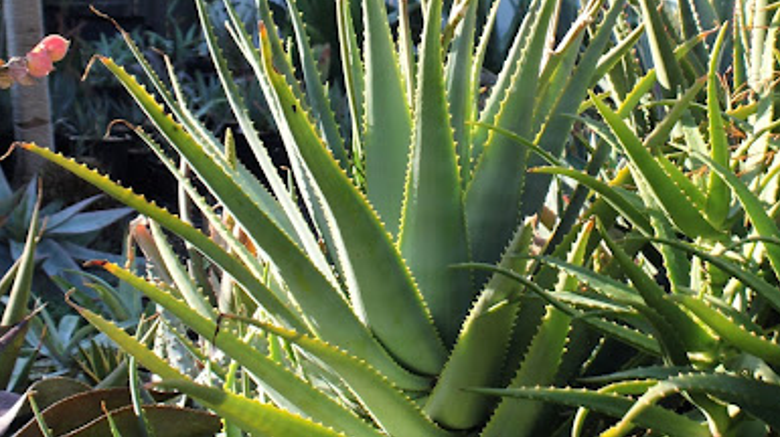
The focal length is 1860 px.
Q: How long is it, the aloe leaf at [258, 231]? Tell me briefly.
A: Around 0.51 m long.
